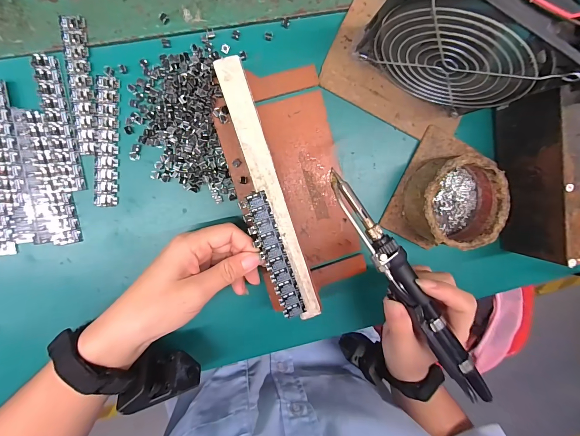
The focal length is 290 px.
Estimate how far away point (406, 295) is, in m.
0.214
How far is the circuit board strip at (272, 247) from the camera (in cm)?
24.2
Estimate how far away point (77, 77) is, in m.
0.240
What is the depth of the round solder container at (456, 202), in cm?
27.7
